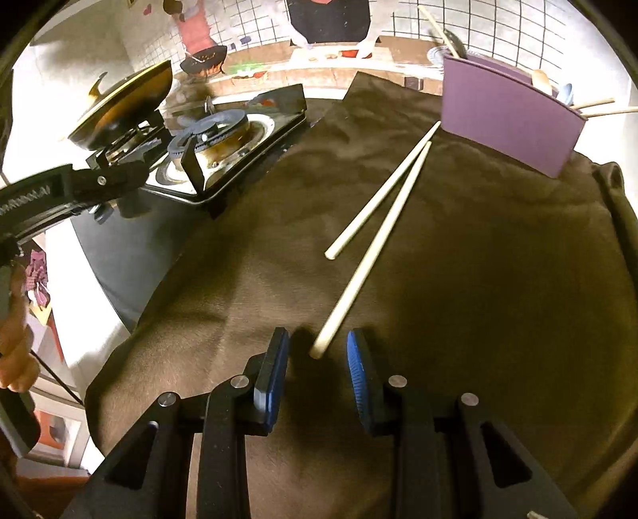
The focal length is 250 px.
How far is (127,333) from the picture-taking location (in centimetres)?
15.2

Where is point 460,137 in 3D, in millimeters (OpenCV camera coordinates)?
(171, -160, 226)

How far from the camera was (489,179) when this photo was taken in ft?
0.60

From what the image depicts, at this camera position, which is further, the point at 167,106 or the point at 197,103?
the point at 167,106

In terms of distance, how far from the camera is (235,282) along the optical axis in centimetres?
15.6

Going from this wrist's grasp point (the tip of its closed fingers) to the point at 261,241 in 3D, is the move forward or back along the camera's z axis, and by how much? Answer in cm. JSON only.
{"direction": "forward", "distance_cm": 4.2}

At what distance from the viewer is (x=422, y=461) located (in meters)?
0.04

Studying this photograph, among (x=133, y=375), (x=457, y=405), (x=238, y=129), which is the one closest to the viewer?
(x=457, y=405)

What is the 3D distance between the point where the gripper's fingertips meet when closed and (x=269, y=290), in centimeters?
4.6

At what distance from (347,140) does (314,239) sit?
0.13 m

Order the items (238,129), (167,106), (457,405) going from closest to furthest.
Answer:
(457,405) → (238,129) → (167,106)

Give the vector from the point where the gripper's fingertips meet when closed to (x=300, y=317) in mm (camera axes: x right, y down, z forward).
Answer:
(-11, -10, 12)

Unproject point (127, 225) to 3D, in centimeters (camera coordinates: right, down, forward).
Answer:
(-23.4, -5.6, 23.1)

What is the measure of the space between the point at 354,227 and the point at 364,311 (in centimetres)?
6.3

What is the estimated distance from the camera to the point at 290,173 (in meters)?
0.21

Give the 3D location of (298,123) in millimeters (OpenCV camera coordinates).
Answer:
(-26, -193, 281)

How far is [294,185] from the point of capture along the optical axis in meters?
0.20

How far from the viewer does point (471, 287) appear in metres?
0.14

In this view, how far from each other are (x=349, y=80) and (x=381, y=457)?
0.51 metres

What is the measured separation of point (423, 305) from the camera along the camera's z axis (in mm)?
134

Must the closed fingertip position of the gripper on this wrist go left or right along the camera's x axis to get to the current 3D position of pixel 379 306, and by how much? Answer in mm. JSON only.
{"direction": "right", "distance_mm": 34}

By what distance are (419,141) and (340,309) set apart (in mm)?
202

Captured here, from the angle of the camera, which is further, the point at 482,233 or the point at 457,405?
the point at 482,233

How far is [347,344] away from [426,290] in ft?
0.20

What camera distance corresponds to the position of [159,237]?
0.20 m

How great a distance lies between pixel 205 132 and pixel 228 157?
0.06 metres

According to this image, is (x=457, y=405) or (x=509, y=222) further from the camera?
(x=509, y=222)
